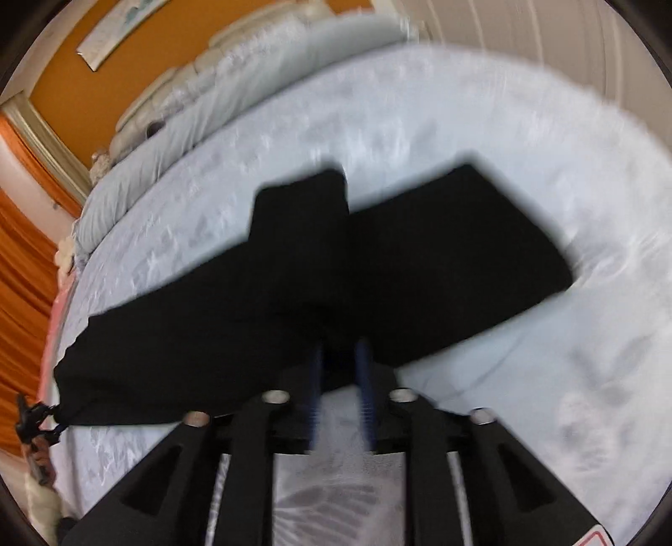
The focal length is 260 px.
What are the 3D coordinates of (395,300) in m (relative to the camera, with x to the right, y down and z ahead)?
(0.032, 0.010, 0.139)

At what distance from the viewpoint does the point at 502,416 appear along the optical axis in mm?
95

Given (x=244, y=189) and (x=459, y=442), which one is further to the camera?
(x=244, y=189)

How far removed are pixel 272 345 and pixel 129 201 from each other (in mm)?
1071

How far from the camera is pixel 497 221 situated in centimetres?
14.2

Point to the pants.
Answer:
[315, 294]

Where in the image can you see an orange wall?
(84, 84)

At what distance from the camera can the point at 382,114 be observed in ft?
0.91

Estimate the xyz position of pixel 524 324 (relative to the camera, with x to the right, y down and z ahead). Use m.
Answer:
(0.099, 0.022, 0.110)

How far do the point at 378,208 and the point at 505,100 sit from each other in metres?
0.25

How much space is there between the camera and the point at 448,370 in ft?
0.38

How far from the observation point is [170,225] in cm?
38.0

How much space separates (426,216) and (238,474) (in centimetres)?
16.7

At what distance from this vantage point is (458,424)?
0.219ft

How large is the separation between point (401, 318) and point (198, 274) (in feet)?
0.66

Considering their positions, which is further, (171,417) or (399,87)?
(399,87)

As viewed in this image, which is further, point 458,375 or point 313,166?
point 313,166

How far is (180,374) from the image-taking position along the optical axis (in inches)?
6.91

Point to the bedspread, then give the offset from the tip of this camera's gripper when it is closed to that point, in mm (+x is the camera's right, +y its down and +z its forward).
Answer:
[546,378], offset (104, 12, -36)

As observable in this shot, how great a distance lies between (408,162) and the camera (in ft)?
0.68
